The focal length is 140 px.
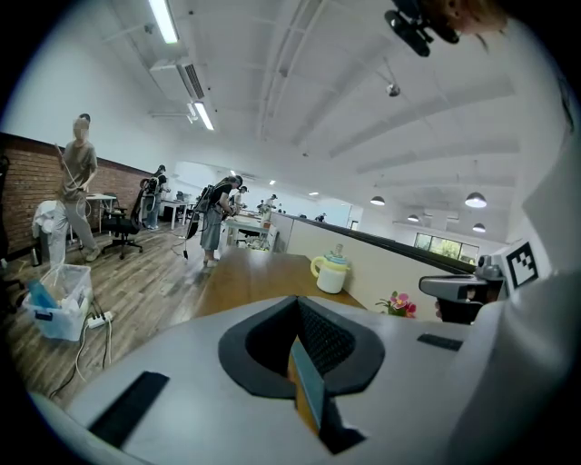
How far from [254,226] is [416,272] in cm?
191.7

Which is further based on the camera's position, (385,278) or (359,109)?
(359,109)

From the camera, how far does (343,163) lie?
4.559 metres

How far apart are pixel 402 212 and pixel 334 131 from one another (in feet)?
14.502

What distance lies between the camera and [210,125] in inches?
107.79

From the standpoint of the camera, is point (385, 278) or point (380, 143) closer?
point (385, 278)

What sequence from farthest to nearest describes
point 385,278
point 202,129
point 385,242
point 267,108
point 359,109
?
point 202,129
point 267,108
point 359,109
point 385,242
point 385,278

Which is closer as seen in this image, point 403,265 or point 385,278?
point 403,265

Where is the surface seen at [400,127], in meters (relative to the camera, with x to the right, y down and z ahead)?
(2.525, -2.363, 2.238)

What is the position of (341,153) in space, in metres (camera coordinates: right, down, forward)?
(1.618, -2.492, 4.021)

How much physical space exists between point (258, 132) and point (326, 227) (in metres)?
4.271

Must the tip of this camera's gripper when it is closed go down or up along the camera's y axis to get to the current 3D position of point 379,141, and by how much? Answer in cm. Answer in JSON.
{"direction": "up", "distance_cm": 244.1}

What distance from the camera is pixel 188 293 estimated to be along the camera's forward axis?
1193mm

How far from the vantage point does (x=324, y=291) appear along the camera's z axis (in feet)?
1.841

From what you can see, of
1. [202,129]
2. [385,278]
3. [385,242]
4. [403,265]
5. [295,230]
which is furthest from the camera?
[202,129]

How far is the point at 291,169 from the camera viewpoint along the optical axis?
4.500 meters

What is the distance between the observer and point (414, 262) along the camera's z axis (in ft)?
1.127

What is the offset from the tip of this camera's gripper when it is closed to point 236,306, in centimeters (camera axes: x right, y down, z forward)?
(-17.6, 18.0, 24.9)

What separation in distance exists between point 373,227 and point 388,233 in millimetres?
821

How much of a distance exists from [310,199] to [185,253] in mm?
4382

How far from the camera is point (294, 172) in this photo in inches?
178.58

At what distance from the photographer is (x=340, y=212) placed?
5.175 m

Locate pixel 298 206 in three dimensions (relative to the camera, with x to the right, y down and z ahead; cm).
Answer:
(21.6, -84.9, 520.6)

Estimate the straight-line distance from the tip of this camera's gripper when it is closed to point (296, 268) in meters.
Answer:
0.692

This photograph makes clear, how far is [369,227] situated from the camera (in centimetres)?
503.1

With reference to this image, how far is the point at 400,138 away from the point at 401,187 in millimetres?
2330

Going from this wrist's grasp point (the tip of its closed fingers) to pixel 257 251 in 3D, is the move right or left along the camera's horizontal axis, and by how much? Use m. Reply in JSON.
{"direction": "left", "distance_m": 0.258}
